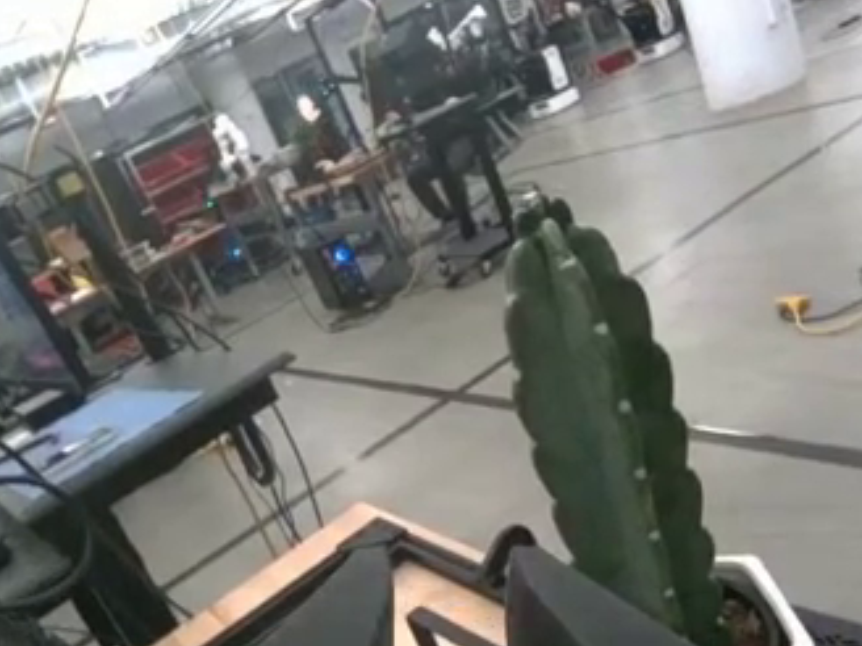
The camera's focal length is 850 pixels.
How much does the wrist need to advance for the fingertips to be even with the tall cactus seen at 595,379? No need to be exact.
approximately 0.25 m
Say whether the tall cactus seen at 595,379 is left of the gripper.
no
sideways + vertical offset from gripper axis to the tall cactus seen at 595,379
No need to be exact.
right: 0.09 m, down: 0.05 m
